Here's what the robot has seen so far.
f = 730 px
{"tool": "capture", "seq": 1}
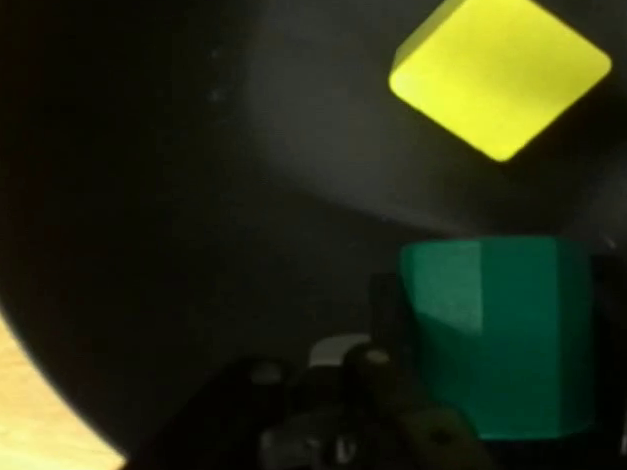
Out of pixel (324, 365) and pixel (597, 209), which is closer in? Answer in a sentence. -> Pixel (324, 365) is the nearer one.
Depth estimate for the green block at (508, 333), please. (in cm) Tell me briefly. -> Depth: 13.0 centimetres.
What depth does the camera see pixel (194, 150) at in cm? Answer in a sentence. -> It's about 17.5 centimetres away.
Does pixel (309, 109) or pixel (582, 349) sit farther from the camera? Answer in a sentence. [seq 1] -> It would be pixel (309, 109).
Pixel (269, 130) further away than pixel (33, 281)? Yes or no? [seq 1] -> yes
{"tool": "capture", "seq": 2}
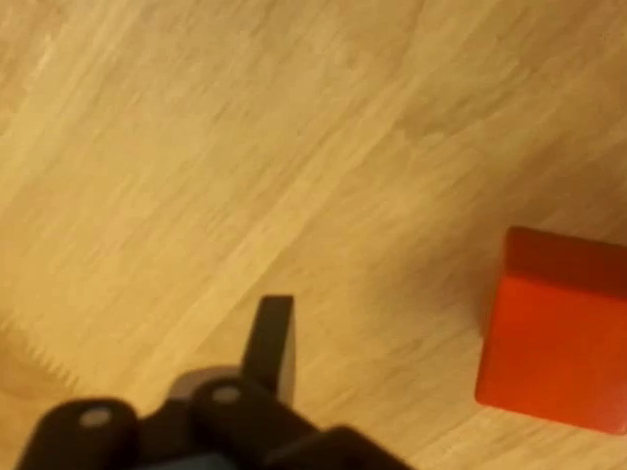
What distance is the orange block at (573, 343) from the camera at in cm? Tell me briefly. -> Somewhere near 14.9 centimetres.
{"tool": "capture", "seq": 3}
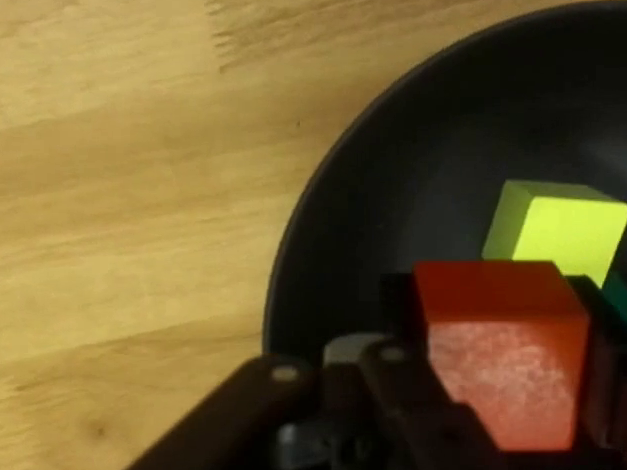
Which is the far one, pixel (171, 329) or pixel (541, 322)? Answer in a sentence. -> Pixel (171, 329) is more distant.
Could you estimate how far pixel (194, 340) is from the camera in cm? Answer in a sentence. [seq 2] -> I'd estimate 21.2 centimetres.
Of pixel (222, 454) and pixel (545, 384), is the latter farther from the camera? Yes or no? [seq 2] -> yes
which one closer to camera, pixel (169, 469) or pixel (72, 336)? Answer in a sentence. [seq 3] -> That's pixel (169, 469).
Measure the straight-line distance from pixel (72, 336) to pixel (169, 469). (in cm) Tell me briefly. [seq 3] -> Looks like 17.4 centimetres.
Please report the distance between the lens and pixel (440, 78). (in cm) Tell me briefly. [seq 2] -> 16.5 centimetres, roughly.
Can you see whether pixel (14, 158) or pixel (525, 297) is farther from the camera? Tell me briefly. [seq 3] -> Probably pixel (14, 158).
